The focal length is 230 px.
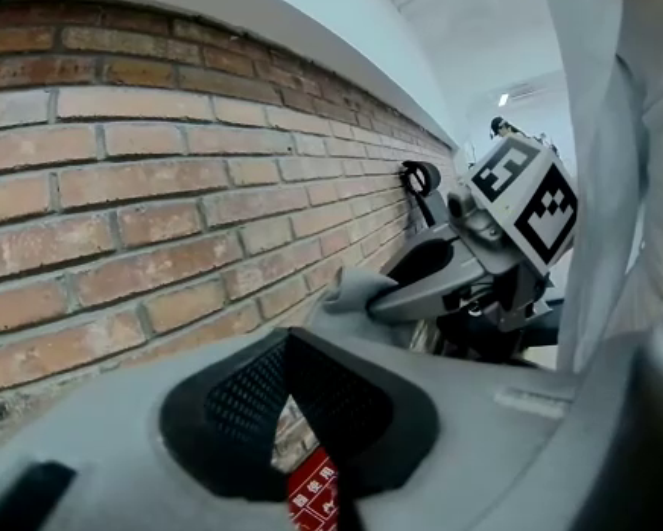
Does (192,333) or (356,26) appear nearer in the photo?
(192,333)

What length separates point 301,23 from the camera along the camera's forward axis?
0.298 m

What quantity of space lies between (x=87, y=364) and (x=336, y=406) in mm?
293

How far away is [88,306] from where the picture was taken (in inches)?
6.84

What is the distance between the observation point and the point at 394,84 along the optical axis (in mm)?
677

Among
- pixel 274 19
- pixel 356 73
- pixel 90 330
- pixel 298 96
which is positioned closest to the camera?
pixel 90 330

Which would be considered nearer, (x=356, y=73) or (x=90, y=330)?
(x=90, y=330)

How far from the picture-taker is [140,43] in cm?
16.5

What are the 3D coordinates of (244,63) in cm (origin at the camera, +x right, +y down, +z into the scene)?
(-16.0, -40.8, 32.7)

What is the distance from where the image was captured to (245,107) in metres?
0.340

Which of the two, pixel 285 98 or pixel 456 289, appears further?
pixel 285 98

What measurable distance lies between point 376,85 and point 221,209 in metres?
0.732

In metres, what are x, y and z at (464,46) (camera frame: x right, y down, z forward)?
(1.982, -2.724, 2.095)

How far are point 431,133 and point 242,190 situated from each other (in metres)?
1.927

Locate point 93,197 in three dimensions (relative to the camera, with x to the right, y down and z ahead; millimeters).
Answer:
(-273, -68, 168)

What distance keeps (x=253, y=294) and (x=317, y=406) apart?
0.291 metres

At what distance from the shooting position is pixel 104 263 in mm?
187

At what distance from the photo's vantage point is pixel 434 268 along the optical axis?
0.665 feet

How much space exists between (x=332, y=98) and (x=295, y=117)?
224 mm

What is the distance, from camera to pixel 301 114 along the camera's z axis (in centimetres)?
46.8

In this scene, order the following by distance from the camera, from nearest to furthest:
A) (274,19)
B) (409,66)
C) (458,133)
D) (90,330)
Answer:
(90,330) → (274,19) → (409,66) → (458,133)

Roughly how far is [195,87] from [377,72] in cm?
58.1

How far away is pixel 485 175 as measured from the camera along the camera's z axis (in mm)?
170
